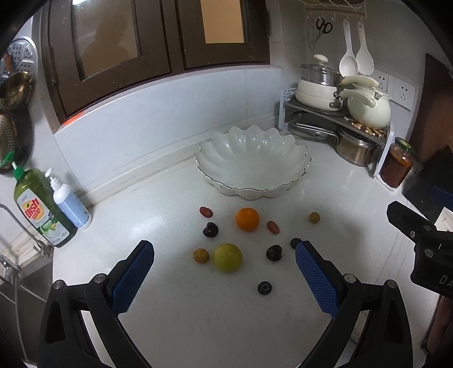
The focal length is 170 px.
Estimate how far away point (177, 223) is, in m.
0.355
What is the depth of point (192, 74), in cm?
40.6
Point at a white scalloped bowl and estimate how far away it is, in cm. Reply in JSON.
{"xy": [252, 164], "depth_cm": 47.2}
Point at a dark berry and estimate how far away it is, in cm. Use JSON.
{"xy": [265, 288], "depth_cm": 23.5}
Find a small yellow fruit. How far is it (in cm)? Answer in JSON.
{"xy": [200, 254], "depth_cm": 27.8}
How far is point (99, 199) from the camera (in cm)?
42.4
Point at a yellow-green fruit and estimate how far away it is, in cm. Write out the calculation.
Pixel: (227, 256)
Edges: (213, 257), (242, 257)
Size in pixels = 242 - 213 = 29 px
Physical size ≈ 4.5 cm
Distance from the camera = focal length * physical size / size in pixels = 170 * 4.5 / 29 = 26.4 cm
